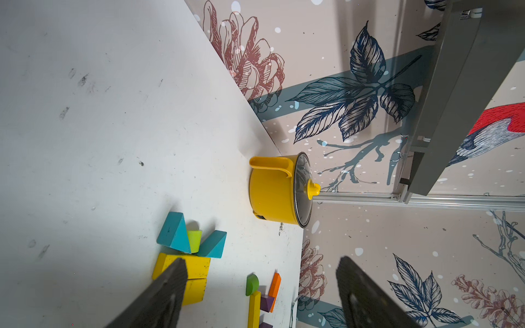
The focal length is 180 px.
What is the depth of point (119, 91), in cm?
21.8
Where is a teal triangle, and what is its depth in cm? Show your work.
Position in the image: (212, 247)
Edge pixels: (208, 257), (214, 230)
Size in pixels = sqrt((214 - 208)^2 + (257 - 230)^2) = 28 px
Physical size: about 4.6 cm
Distance = focal length * physical size / size in pixels = 180 * 4.6 / 28 = 29.6 cm
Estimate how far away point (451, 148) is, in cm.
29.0
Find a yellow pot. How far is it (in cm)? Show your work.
Position in the image: (283, 189)
Edge pixels: (249, 190), (320, 190)
Size in pixels = 320 - 249 = 71 px
Physical size: about 17.0 cm
Distance = focal length * physical size / size in pixels = 180 * 17.0 / 71 = 43.1 cm
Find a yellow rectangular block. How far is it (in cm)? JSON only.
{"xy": [195, 285], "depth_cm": 28.4}
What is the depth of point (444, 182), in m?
0.681
